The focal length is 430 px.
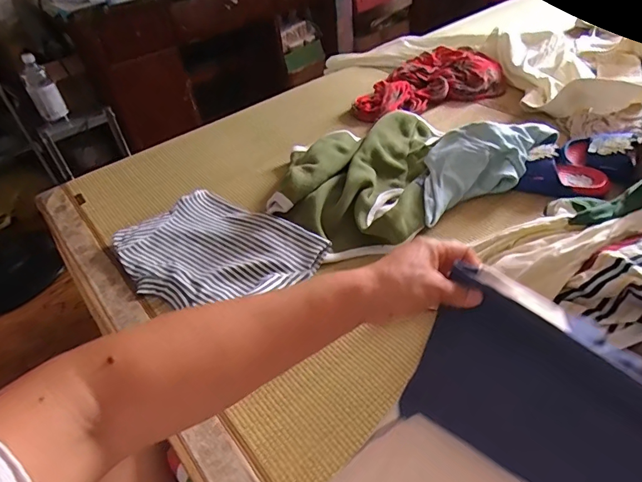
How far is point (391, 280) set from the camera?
14.09 inches

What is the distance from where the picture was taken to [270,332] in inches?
12.60

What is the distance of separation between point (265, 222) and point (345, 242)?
0.441 feet

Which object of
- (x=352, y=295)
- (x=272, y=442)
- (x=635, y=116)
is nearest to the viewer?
(x=352, y=295)

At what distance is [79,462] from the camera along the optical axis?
256mm

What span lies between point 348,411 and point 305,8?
5.556 feet

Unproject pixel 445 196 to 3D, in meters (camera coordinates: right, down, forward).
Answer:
(0.196, -0.069, 0.672)

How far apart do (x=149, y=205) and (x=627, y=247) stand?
0.746m

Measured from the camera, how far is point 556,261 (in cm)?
48.2

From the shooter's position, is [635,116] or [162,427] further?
[635,116]

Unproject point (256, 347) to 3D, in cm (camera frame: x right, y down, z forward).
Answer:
(-4.7, 7.8, 31.5)

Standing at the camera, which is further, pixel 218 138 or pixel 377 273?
pixel 218 138

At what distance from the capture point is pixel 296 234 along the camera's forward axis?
66.2 cm

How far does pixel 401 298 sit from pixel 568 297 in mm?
234

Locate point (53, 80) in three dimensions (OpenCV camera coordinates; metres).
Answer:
(-0.817, -0.488, 1.305)

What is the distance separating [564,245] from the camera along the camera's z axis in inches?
19.41

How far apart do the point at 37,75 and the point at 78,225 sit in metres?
0.826

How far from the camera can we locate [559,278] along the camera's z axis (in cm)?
47.5

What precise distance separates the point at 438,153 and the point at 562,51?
0.552 m

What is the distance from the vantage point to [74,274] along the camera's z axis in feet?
2.154

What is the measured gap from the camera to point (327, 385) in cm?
50.7

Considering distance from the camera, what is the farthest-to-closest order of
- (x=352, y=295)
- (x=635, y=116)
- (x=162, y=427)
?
1. (x=635, y=116)
2. (x=352, y=295)
3. (x=162, y=427)

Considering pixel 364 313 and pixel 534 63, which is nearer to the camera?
pixel 364 313
